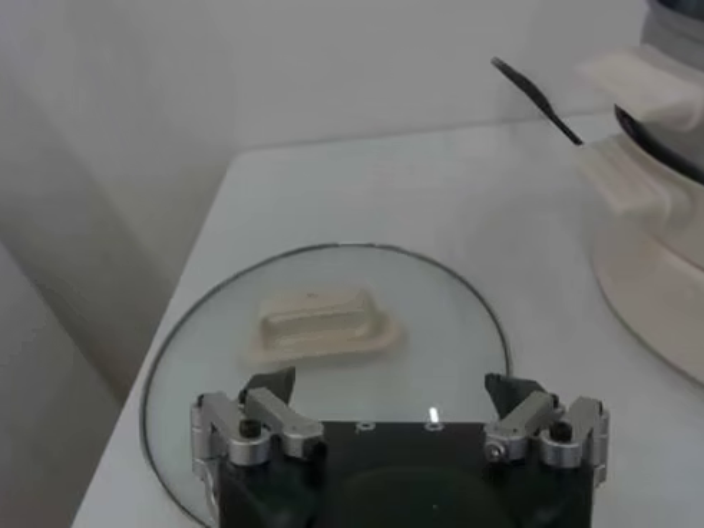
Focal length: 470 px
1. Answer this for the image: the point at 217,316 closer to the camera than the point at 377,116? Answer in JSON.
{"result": true}
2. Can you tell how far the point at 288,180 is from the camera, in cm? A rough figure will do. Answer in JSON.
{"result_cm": 60}
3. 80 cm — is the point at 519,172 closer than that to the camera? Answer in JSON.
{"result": true}
